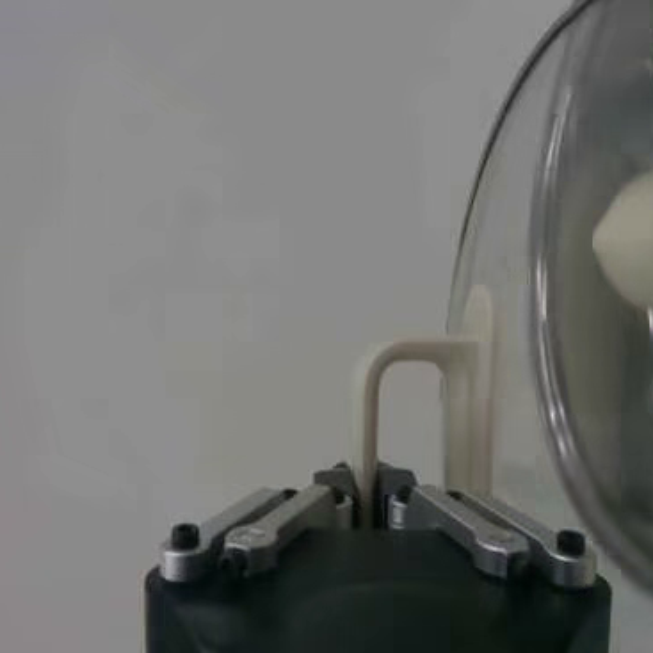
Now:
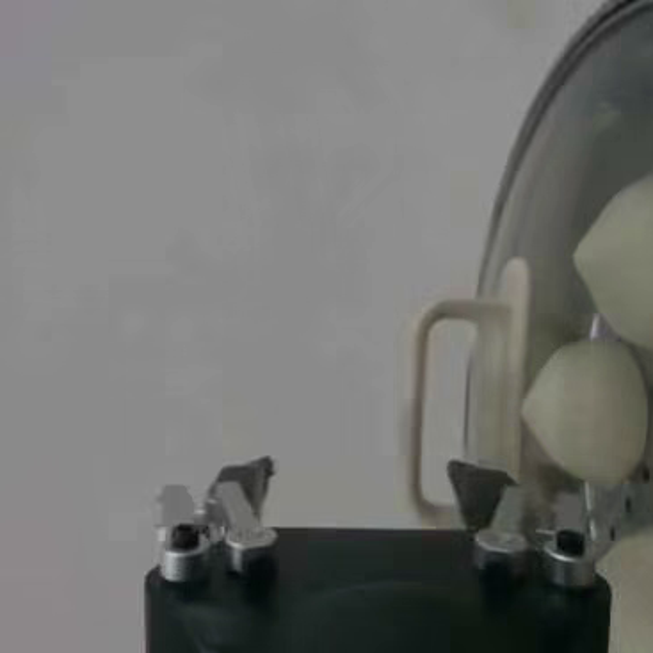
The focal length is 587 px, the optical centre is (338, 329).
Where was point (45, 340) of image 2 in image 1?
[40, 275]
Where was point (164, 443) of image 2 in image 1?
[173, 378]
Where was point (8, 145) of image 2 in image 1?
out of view
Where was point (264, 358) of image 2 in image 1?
[275, 282]
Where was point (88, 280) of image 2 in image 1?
[82, 208]
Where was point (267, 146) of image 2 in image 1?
[268, 56]
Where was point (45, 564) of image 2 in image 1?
[53, 512]
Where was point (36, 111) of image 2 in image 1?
[16, 28]
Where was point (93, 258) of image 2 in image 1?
[86, 185]
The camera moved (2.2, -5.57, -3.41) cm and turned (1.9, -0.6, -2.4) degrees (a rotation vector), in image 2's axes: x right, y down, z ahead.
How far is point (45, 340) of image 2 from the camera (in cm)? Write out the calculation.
Same point in image 1: (40, 275)
Lens distortion: small
Without the rotation = (40, 275) rotated by (-1.9, 0.6, 2.4) degrees = (51, 283)
Shift in y = 283 - 340 = -57 px
Pixels from centre = 283 - 329 = -46 px
Depth = (focal length × move down - pixels from centre × move ahead) / shift = (587 × (-5.57) - (-46) × (-3.41)) / (-57) = (-3269.59 - 156.86) / (-57) = -3426.45 / (-57) = 60.1 cm
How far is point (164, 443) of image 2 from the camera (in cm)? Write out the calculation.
Same point in image 1: (173, 378)
Lens distortion: small
Without the rotation = (173, 378) rotated by (-1.9, 0.6, 2.4) degrees = (177, 391)
Shift in y = 391 - 443 = -52 px
Pixels from centre = 391 - 329 = 62 px
Depth = (focal length × move down - pixels from centre × move ahead) / shift = (587 × (-5.57) - 62 × (-3.41)) / (-52) = (-3269.59 - (-211.42)) / (-52) = -3058.17 / (-52) = 58.8 cm
